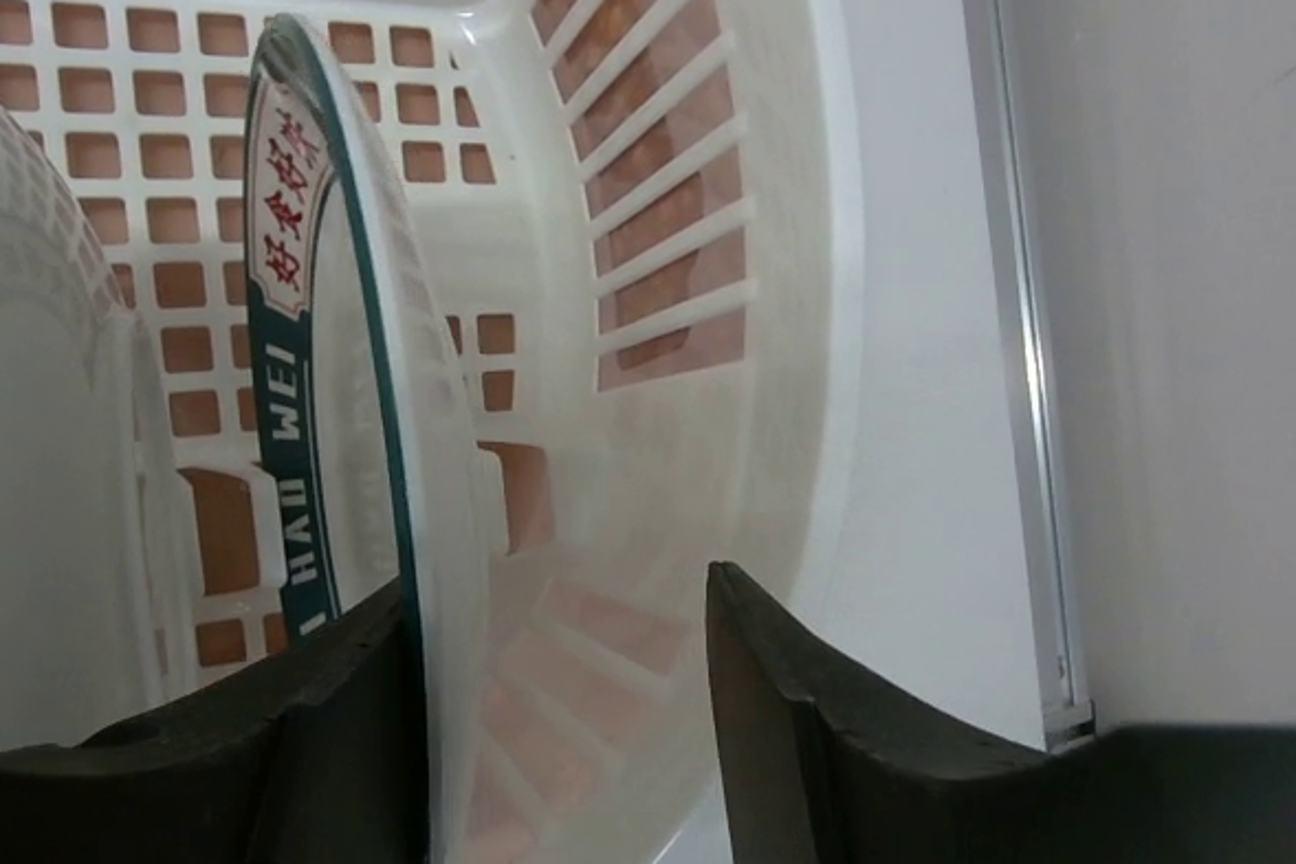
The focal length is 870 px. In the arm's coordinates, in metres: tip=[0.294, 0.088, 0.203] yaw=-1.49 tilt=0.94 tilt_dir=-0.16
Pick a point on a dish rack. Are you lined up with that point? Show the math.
Dish rack: at (623, 135)
Where the gripper would land, going straight down: (446, 536)
Offset right in the picture: about 0.049 m
Offset up in the picture: about 0.134 m
Picture right, in the arm's axes = (cos(yaw), sin(yaw)) = (cos(-1.49), sin(-1.49)) = (0.081, -0.997)
Picture up, in the arm's axes = (-sin(yaw), cos(yaw)) = (0.997, 0.081)
Move = offset right * picture right + offset up * picture up = 0.049 * (0.081, -0.997) + 0.134 * (0.997, 0.081) = (0.138, -0.038) m
Goal = tip + move = (0.294, 0.088) + (0.138, -0.038) = (0.432, 0.050) m
Length of the move = sqrt(0.138^2 + (-0.038)^2) = 0.143 m
Lined up (within 0.02 m)? 0.143 >= 0.02, so no
